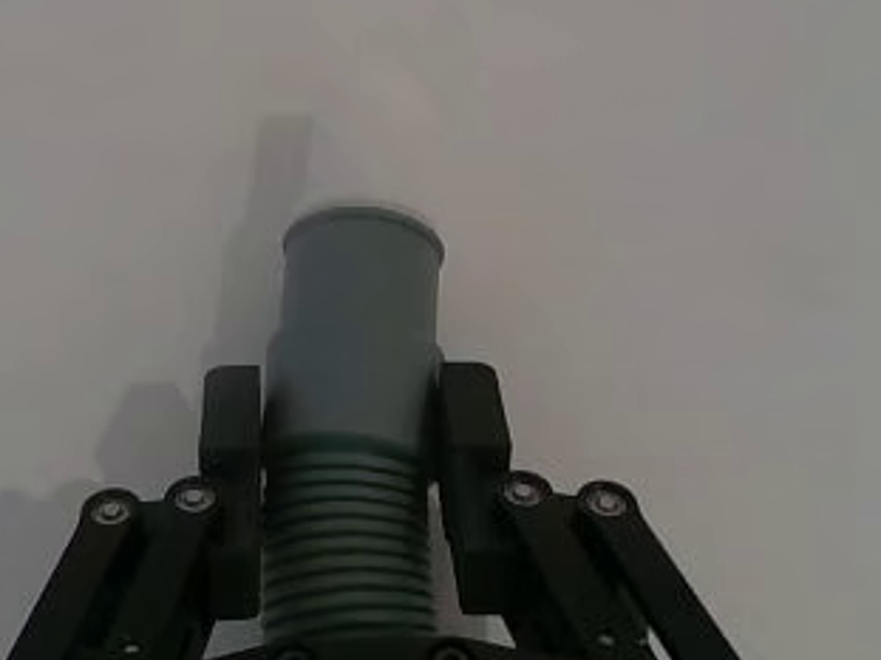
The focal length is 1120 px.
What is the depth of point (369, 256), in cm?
16.8
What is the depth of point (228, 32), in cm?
21.9
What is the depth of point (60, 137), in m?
0.212
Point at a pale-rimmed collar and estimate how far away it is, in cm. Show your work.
Pixel: (361, 242)
Edge pixels: (265, 421), (430, 426)
Apparent size = √((430 - 265)² + (426 - 421)²) = 165 px
True size ≈ 2.3 cm
Depth = focal length × true size / apparent size = 1120 × 2.3 / 165 = 15.6 cm
